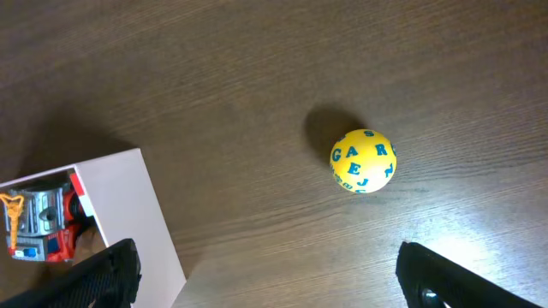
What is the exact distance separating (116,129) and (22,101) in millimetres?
124

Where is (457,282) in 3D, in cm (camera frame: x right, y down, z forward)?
(4.5, 3.2, 6.7)

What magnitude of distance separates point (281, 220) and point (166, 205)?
0.15 metres

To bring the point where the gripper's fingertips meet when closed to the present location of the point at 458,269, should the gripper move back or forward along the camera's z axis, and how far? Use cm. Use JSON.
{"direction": "back", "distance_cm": 2.4}

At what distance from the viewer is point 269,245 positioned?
0.35 meters

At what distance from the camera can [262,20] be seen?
0.31 meters

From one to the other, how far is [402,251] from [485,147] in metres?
0.30

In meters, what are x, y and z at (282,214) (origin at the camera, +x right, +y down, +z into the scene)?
(0.013, 0.075, 0.341)

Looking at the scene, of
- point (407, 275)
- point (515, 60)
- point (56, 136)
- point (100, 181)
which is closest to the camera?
point (407, 275)

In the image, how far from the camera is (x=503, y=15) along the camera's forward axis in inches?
11.47

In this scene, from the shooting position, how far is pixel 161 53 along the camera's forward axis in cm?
32.2

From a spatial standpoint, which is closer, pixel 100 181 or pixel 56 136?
pixel 100 181

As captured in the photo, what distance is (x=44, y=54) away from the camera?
332 mm

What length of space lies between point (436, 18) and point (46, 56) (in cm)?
45.2

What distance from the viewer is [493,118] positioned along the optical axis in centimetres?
30.7

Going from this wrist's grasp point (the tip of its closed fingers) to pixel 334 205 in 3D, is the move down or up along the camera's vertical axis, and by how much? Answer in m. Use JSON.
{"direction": "down", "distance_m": 0.029}

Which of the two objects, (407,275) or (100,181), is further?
(100,181)

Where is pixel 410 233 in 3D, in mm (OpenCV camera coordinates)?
(168, 97, 334)

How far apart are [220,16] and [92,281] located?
0.31m

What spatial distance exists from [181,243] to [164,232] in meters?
0.03

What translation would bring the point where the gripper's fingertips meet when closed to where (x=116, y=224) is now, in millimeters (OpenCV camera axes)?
(-149, 34, 170)

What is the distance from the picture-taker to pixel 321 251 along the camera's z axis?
345mm

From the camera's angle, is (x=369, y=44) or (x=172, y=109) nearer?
(x=369, y=44)

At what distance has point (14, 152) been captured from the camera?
0.35 m

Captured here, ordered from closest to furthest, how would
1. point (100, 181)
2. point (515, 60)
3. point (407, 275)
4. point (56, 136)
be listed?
point (407, 275)
point (100, 181)
point (515, 60)
point (56, 136)

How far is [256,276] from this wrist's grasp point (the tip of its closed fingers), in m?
0.29

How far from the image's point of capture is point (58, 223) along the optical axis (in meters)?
0.30
